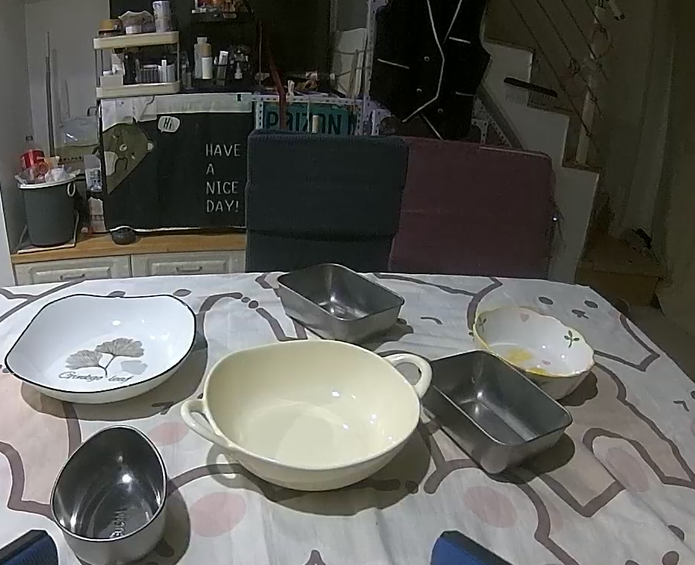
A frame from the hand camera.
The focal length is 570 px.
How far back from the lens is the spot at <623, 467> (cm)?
approximately 50.5cm
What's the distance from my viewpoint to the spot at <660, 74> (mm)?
approximately 2796mm
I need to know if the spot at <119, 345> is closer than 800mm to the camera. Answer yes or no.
yes
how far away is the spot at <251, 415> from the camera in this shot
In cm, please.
approximately 50.4cm
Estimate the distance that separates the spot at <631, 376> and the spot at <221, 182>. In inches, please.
approximately 74.3in
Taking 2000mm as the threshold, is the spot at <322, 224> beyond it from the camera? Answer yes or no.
no
